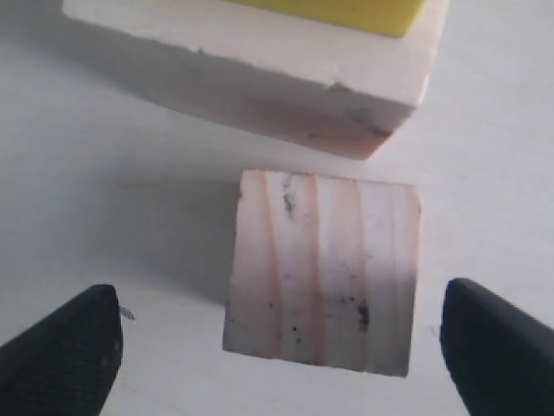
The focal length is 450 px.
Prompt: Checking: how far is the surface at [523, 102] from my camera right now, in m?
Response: 0.169 m.

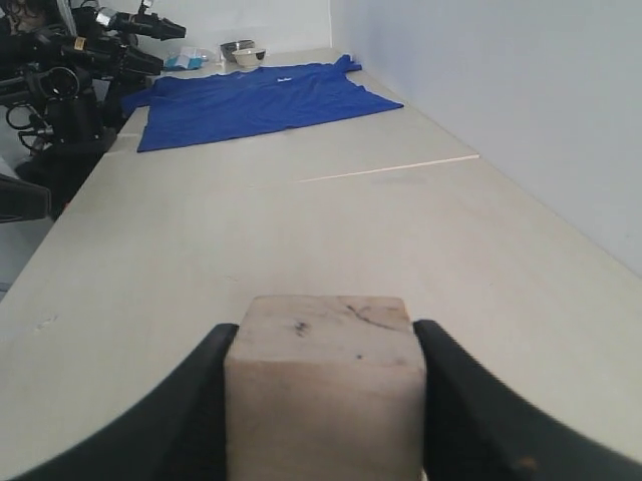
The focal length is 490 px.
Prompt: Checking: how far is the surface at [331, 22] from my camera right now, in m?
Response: 1.966 m.

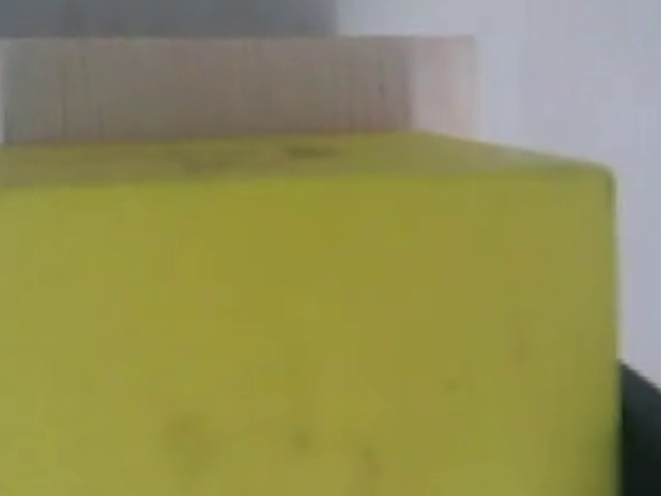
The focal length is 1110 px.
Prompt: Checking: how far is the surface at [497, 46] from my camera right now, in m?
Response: 0.247 m.

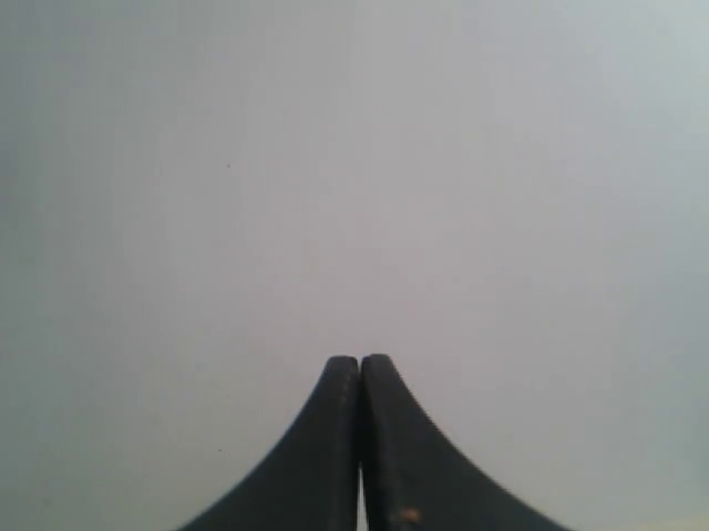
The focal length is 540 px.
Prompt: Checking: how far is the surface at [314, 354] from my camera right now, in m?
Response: 0.666 m.

